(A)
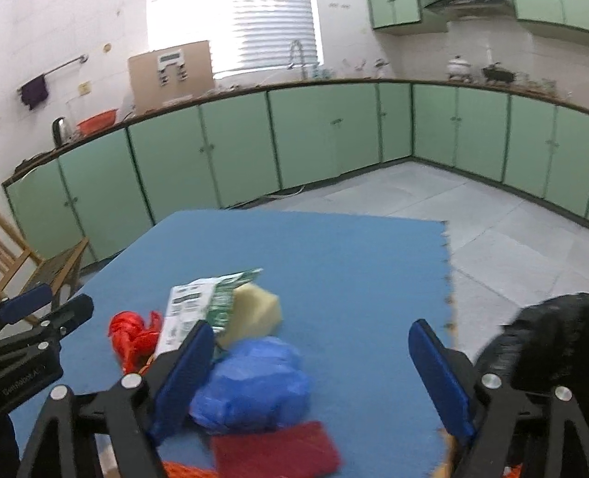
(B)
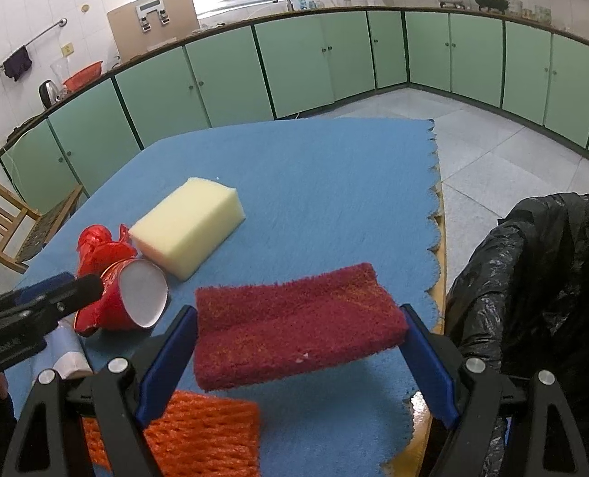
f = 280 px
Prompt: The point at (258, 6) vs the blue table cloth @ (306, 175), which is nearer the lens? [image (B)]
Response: The blue table cloth @ (306, 175).

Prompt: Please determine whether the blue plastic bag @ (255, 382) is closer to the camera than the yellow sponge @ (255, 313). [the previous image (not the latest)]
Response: Yes.

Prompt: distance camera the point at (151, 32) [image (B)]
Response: 1.16 meters.

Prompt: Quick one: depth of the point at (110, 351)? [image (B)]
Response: 0.18 meters.

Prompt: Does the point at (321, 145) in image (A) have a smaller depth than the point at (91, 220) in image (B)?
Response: No.

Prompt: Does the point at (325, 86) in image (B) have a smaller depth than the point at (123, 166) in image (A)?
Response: No.

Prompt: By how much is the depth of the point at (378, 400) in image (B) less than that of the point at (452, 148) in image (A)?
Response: 1.78 meters.

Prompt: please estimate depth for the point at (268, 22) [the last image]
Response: 1.28 meters.

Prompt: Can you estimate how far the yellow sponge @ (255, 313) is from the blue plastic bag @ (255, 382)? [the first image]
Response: 0.09 meters.

